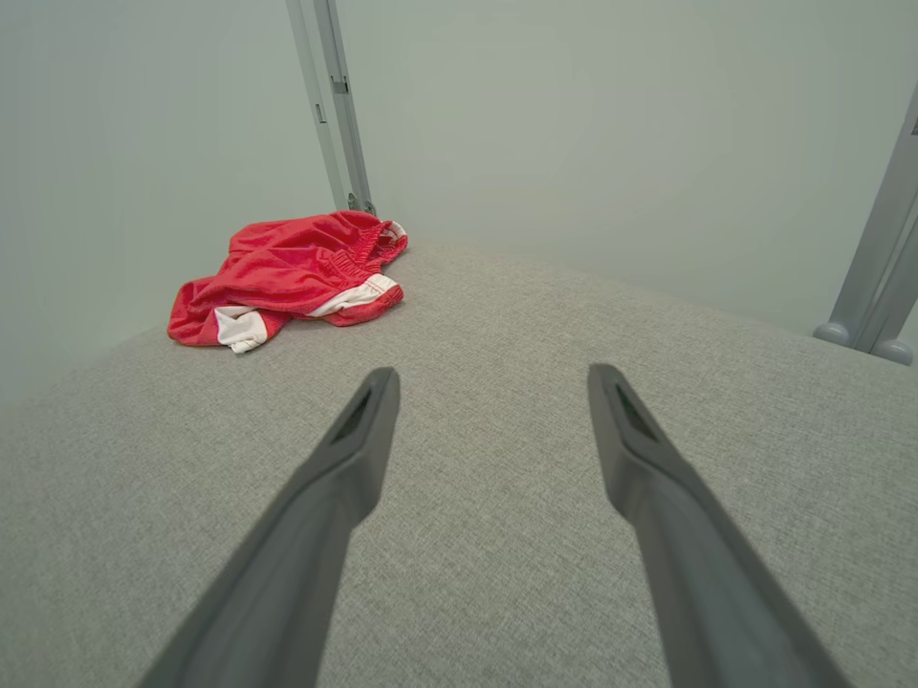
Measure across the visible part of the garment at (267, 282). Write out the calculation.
Real size ≈ 23.0 cm
Edges: (173, 307), (403, 248)
Size in the image = √((403 - 173)² + (307 - 248)²) = 237 px
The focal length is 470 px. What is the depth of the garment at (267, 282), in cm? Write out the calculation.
Distance = focal length × real size / size in the image = 470 × 23.0 / 237 = 45.6 cm
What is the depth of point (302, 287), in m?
0.397
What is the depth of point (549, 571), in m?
0.206
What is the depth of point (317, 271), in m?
0.453
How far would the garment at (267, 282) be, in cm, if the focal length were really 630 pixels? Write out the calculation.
Distance = focal length × real size / size in the image = 630 × 23.0 / 237 = 61.1 cm
